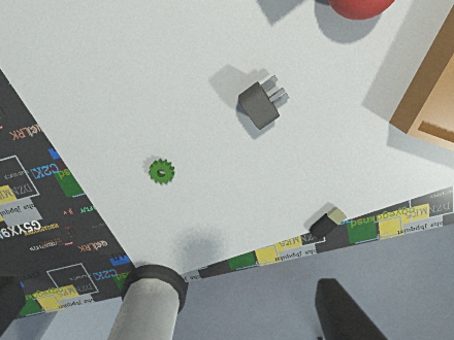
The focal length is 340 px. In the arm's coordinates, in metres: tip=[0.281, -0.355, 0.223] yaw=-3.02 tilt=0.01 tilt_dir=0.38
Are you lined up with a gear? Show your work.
Gear: pixel (159, 175)
Where the gripper would land: (219, 100)
Gap right in the picture ≈ -0.071 m
Gap up in the picture ≈ -0.088 m
Picture right, in the arm's axes = (cos(yaw), sin(yaw)) = (cos(-3.02), sin(-3.02)) = (-0.993, -0.121)
Picture up, in the arm's axes = (-sin(yaw), cos(yaw)) = (0.121, -0.993)
Move = gap right * picture right + gap up * picture up = -0.071 * (-0.993, -0.121) + (-0.088) * (0.121, -0.993) = (0.060, 0.096) m
Target = tip + move = (0.281, -0.355) + (0.060, 0.096) = (0.341, -0.259) m
Length of the move = sqrt(0.060^2 + 0.096^2) = 0.113 m
Lined up (within 0.02 m)? 0.113 >= 0.02, so no
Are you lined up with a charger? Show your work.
Charger: pixel (262, 103)
Where the gripper would land: (219, 100)
Gap right in the picture ≈ 0.045 m
Gap up in the picture ≈ 0.006 m
Picture right, in the arm's axes = (cos(yaw), sin(yaw)) = (cos(-3.02), sin(-3.02)) = (-0.993, -0.121)
Picture up, in the arm's axes = (-sin(yaw), cos(yaw)) = (0.121, -0.993)
Move = gap right * picture right + gap up * picture up = 0.045 * (-0.993, -0.121) + 0.006 * (0.121, -0.993) = (-0.044, -0.011) m
Target = tip + move = (0.281, -0.355) + (-0.044, -0.011) = (0.237, -0.366) m
Length of the move = sqrt((-0.044)^2 + (-0.011)^2) = 0.045 m
Lined up (within 0.02 m)? 0.045 >= 0.02, so no
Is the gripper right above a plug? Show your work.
Plug: pixel (327, 223)
Where the gripper would land: (219, 100)
Gap right in the picture ≈ 0.135 m
Gap up in the picture ≈ -0.147 m
Picture right, in the arm's axes = (cos(yaw), sin(yaw)) = (cos(-3.02), sin(-3.02)) = (-0.993, -0.121)
Picture up, in the arm's axes = (-sin(yaw), cos(yaw)) = (0.121, -0.993)
Move = gap right * picture right + gap up * picture up = 0.135 * (-0.993, -0.121) + (-0.147) * (0.121, -0.993) = (-0.152, 0.130) m
Target = tip + move = (0.281, -0.355) + (-0.152, 0.130) = (0.129, -0.225) m
Length of the move = sqrt((-0.152)^2 + 0.130^2) = 0.200 m
Lined up (within 0.02 m)? 0.200 >= 0.02, so no
